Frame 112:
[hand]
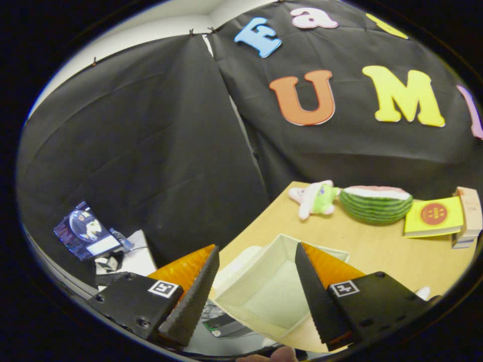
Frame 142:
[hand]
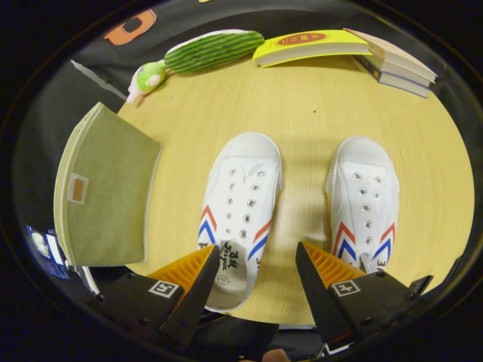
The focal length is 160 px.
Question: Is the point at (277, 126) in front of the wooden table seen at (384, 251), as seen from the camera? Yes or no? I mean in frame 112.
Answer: no

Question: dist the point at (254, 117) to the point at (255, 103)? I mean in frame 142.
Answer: 42mm

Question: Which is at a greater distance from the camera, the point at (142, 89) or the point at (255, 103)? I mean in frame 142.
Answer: the point at (142, 89)

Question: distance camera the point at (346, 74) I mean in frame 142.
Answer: 226mm

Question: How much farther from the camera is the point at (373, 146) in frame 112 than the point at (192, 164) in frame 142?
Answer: 228mm

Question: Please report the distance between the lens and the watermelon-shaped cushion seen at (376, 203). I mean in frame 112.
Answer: 382mm

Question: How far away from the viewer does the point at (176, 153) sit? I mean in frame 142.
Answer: 273mm

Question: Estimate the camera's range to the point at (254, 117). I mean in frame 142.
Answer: 248mm

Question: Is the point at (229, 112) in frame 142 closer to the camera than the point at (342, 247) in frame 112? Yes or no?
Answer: yes

